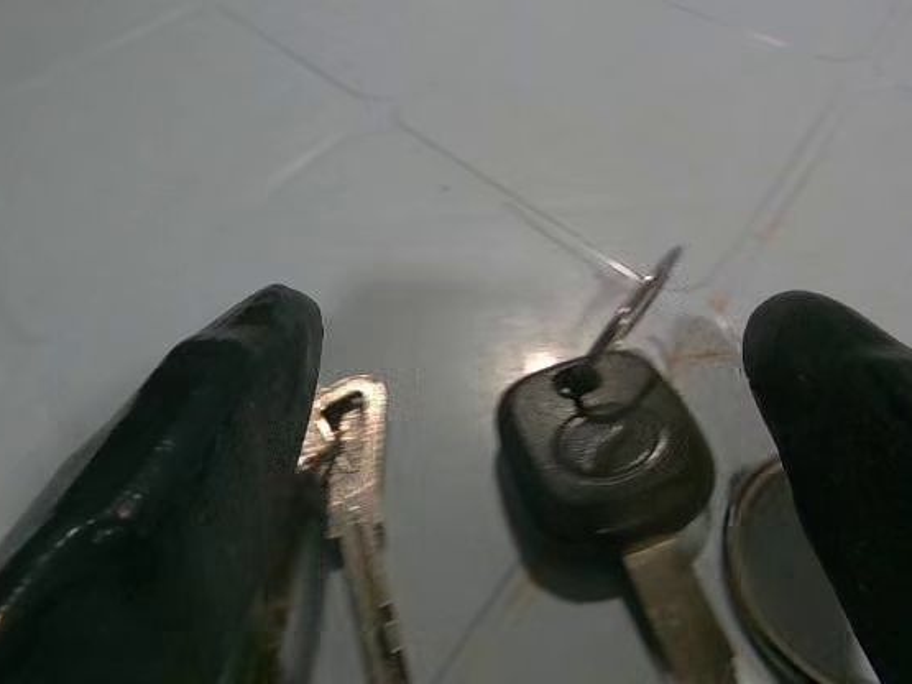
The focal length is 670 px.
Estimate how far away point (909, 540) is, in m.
0.067
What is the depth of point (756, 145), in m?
0.167
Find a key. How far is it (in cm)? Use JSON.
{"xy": [607, 454], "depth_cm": 10.1}
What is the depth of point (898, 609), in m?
0.069
